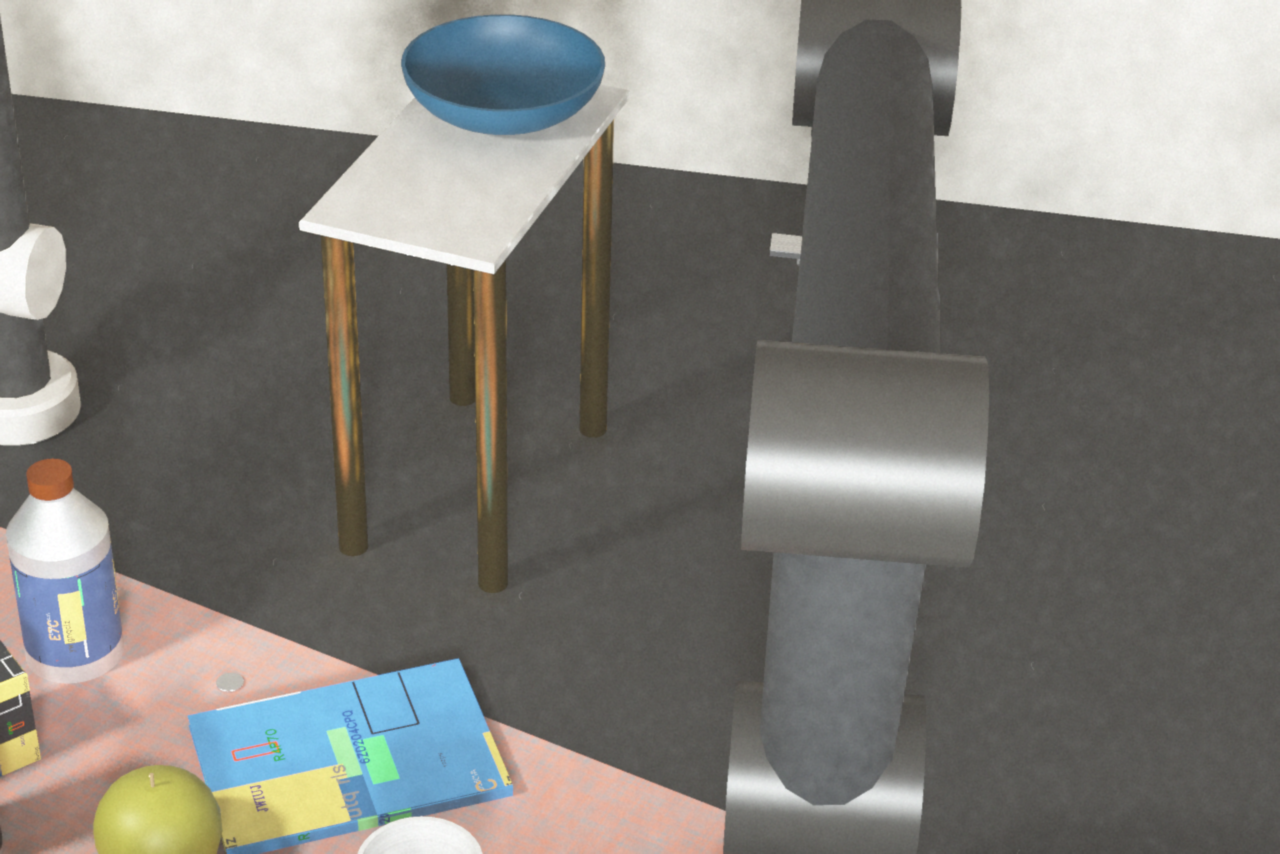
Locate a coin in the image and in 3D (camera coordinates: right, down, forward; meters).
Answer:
(229,682), at (-0.290, 0.180, 1.730)

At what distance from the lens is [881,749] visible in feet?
4.50

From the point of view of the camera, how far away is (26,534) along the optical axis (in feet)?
5.46

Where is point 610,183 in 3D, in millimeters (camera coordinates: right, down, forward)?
(-22, -183, 1843)

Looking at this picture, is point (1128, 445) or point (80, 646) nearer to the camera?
point (80, 646)

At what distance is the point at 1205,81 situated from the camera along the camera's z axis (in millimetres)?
2175

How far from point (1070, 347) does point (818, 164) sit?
2.183 ft

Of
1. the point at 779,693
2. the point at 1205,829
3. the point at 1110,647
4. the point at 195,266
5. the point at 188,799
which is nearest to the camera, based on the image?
the point at 779,693

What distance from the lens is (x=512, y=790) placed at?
1.65 meters

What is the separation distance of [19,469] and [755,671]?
0.61 metres

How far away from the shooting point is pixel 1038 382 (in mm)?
2058

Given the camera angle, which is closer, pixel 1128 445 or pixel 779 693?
pixel 779 693

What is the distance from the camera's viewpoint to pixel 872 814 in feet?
4.60

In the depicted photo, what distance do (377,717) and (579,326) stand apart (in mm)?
519

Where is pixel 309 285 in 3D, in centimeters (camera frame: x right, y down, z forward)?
(-28.9, -12.4, 214.6)

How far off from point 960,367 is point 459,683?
0.65 meters

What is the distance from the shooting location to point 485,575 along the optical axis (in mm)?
1811

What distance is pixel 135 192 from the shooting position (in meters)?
2.26

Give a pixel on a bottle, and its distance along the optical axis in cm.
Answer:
[64,579], 167.2 cm
